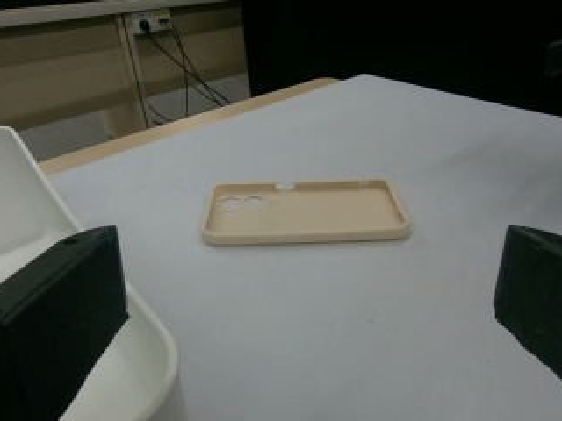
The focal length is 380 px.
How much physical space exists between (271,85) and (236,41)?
513 millimetres

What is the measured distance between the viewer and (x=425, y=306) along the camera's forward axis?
251 mm

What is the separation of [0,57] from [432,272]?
63.24 inches

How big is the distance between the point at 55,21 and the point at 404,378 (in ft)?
5.415

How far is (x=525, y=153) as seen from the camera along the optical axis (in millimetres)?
441

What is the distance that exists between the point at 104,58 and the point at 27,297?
172.6cm

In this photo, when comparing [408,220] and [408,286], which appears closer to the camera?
[408,286]

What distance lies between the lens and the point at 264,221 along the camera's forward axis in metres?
0.334

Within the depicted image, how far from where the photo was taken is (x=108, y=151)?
0.505 metres

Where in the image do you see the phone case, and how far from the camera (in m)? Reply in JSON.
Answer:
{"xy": [306, 211], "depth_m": 0.347}

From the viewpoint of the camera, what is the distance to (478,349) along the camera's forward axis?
0.221 metres

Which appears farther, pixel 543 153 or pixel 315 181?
pixel 543 153

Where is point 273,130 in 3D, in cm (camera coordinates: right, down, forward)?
(-1.1, -10.9, 51.7)

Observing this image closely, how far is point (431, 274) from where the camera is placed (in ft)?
0.906

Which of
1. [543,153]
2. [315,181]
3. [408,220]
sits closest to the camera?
[408,220]

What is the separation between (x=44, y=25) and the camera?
1347mm

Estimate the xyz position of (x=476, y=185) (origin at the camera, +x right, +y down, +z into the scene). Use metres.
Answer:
(0.198, -0.026, 0.384)

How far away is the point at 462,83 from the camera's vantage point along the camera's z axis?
105.4cm
